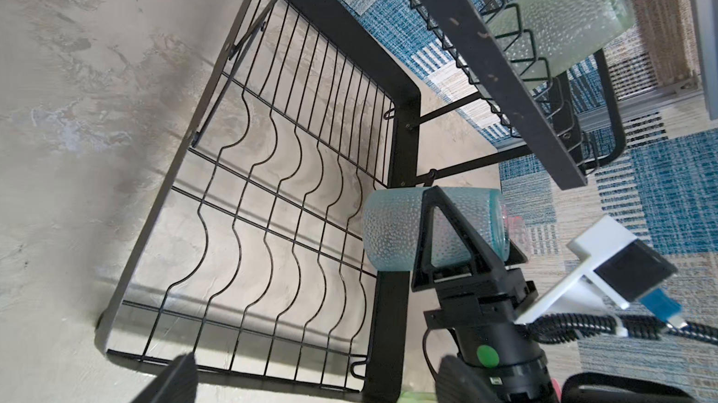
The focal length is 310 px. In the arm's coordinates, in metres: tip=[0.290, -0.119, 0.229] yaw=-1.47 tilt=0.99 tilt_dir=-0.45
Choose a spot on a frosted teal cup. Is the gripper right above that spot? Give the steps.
Frosted teal cup: at (392, 231)
Spot straight below the gripper: (146, 334)
Error right in the image ≈ 0.170 m
Error up in the image ≈ 0.082 m
Image right, in the arm's axes = (cos(yaw), sin(yaw)) = (cos(-1.47), sin(-1.47)) = (0.101, -0.995)
Image up, in the arm's axes = (-sin(yaw), cos(yaw)) = (0.995, 0.101)
Move = error right × image right + error up × image up = 0.170 × (0.101, -0.995) + 0.082 × (0.995, 0.101) = (0.099, -0.161) m
Goal = tip + move = (0.290, -0.119) + (0.099, -0.161) = (0.389, -0.280) m
Length of the move = √(0.099² + (-0.161)²) = 0.189 m
Lined up (within 0.02 m)? 0.189 ≥ 0.02, so no
